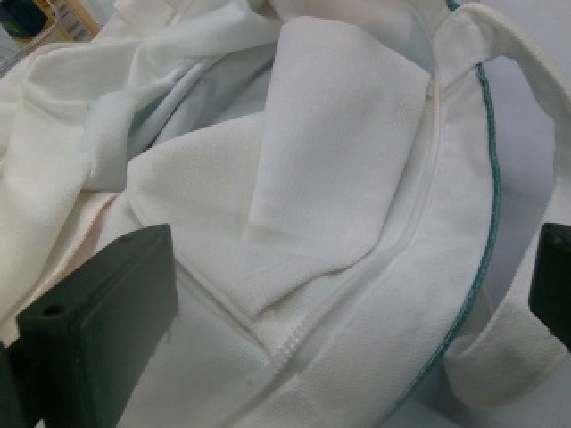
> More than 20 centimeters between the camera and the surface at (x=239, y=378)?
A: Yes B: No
B
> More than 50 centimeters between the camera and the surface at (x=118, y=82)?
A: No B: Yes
A
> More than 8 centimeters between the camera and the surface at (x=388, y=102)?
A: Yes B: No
A
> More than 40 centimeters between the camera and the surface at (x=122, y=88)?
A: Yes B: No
B
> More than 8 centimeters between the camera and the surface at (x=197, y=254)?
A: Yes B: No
A
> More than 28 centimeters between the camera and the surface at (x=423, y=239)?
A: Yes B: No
B
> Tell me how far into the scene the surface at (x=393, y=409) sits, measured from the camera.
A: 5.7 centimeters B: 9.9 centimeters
B
